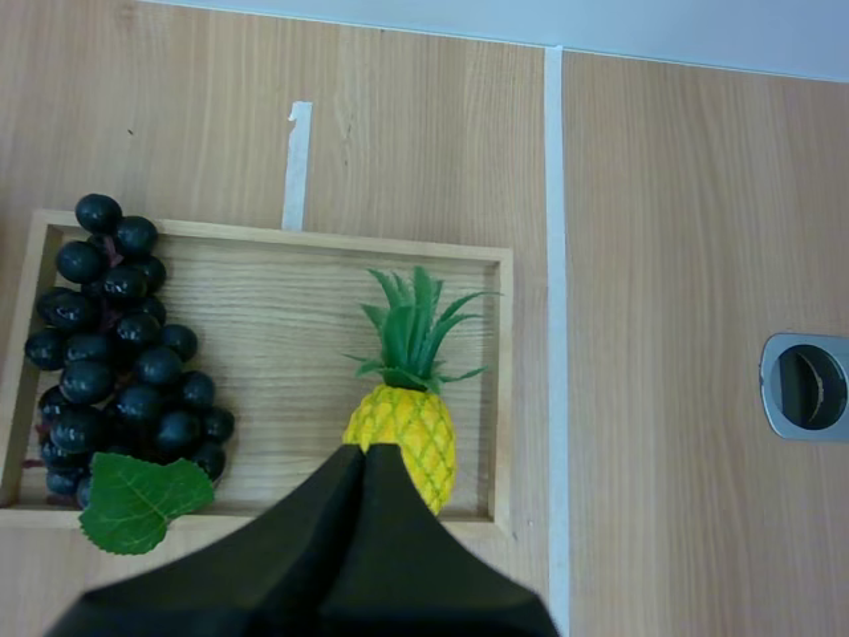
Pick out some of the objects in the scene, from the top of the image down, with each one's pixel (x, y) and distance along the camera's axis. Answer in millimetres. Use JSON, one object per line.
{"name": "wooden tray", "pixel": [275, 315], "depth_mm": 292}
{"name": "black grape bunch", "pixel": [124, 386], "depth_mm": 240}
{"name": "yellow toy pineapple", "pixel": [407, 410], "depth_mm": 240}

